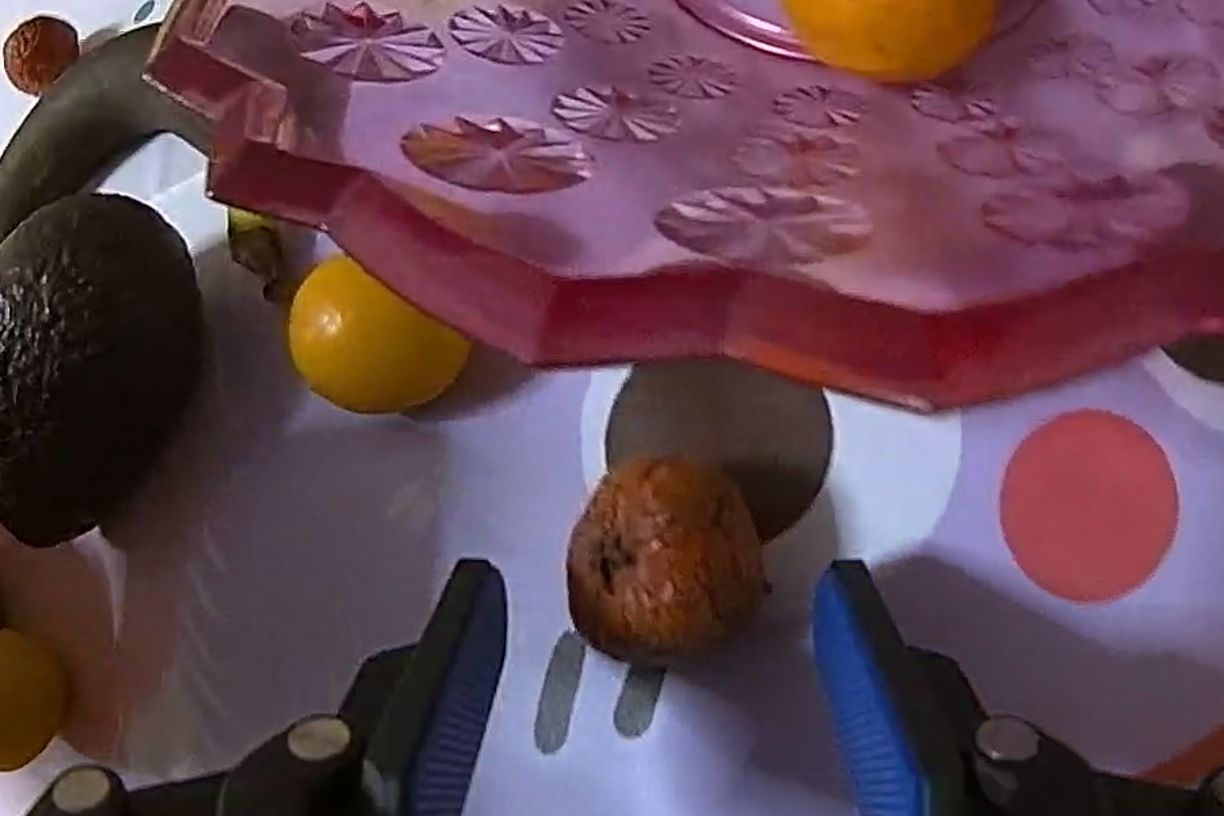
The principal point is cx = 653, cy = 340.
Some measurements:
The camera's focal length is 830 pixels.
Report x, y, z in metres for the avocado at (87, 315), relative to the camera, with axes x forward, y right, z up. 0.136, -0.114, 0.010
